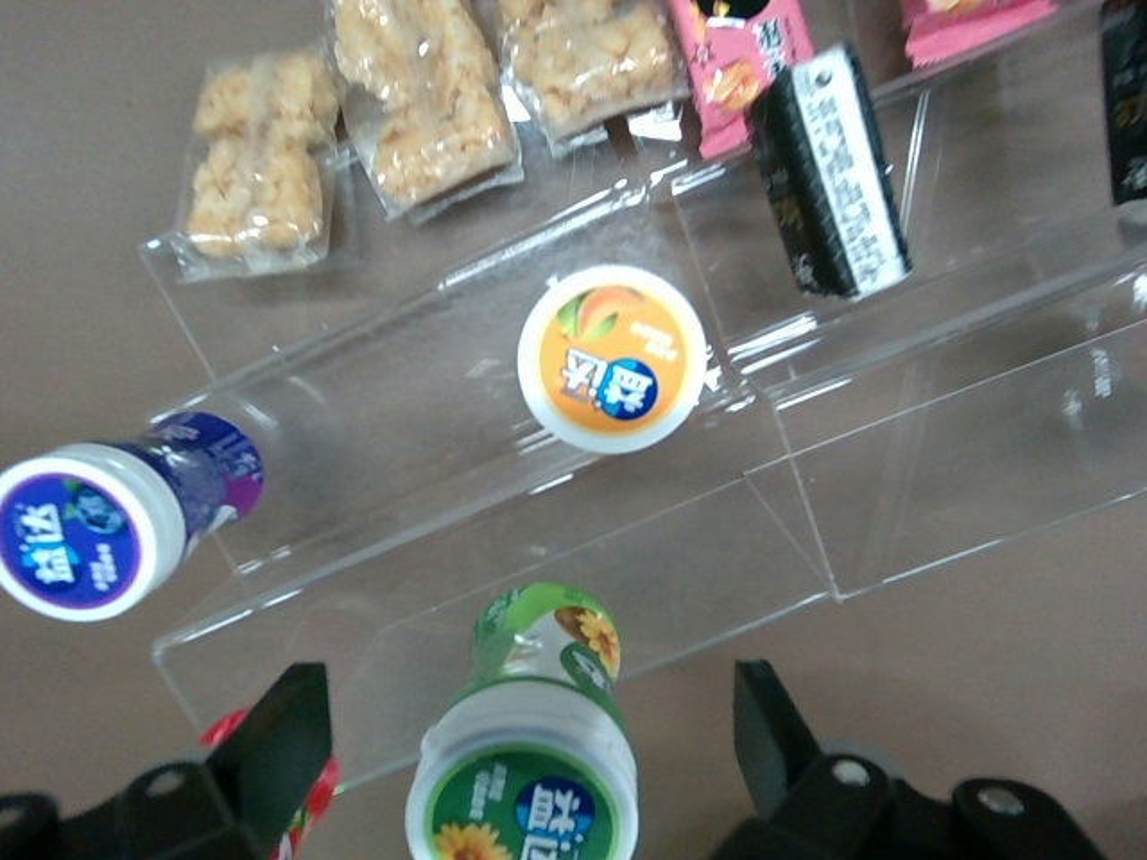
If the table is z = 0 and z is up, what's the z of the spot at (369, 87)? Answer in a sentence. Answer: It's 0.027 m up.
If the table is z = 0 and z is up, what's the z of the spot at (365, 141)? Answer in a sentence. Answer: Its height is 0.033 m.
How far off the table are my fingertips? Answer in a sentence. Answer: The drop is 0.226 m.
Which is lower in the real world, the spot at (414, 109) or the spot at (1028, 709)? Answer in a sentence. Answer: The spot at (1028, 709) is lower.
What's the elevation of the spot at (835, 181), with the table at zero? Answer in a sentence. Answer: It's 0.140 m up.
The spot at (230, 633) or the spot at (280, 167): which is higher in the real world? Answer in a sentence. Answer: It's the spot at (230, 633).
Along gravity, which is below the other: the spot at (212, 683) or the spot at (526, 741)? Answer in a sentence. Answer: The spot at (212, 683) is lower.
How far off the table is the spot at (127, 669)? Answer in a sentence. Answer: It's 0.000 m up.
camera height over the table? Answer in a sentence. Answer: The camera is at 0.366 m.
